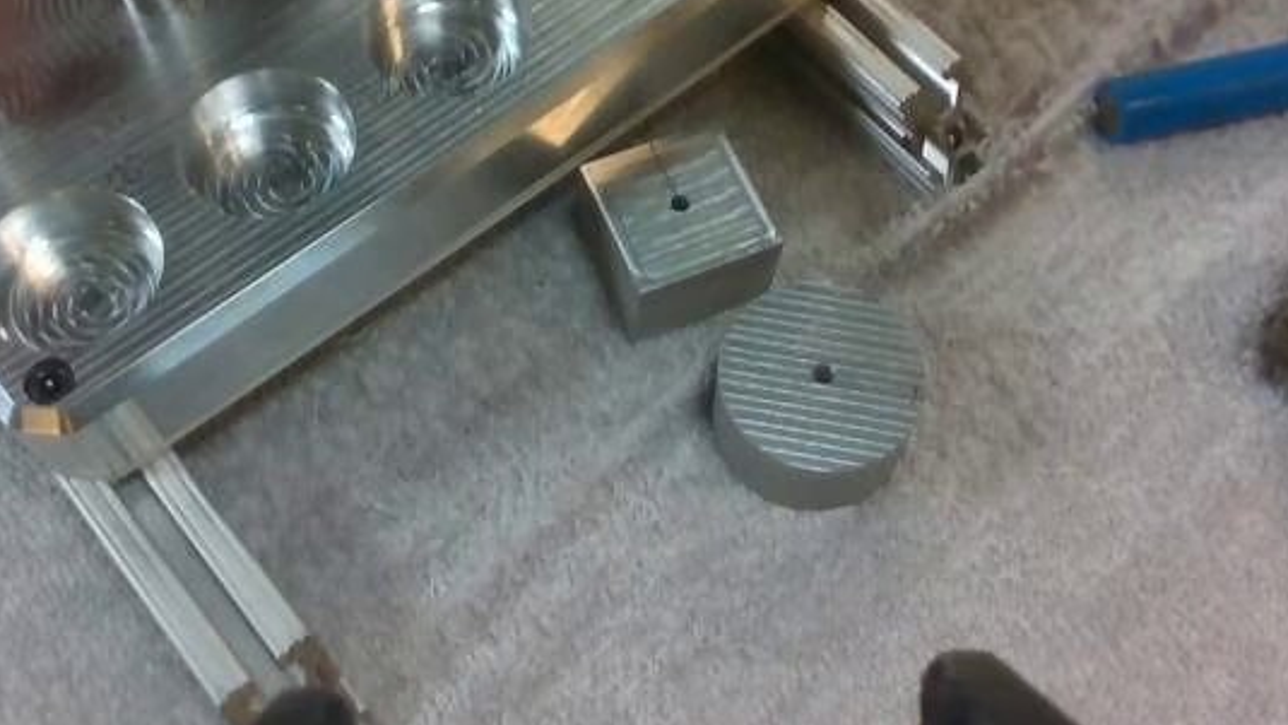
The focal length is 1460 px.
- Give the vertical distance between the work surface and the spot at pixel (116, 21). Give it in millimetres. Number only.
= 58
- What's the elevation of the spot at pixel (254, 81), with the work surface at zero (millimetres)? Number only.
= 56
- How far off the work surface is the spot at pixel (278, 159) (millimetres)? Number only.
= 53
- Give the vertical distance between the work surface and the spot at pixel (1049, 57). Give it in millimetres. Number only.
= 0
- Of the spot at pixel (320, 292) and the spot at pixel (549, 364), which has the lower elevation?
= spot at pixel (549, 364)
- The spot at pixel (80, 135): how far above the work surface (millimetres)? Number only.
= 57
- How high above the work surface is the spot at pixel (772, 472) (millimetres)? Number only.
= 18
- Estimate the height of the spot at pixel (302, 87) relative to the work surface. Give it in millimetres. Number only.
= 56
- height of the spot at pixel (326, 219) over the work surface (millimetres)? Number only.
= 56
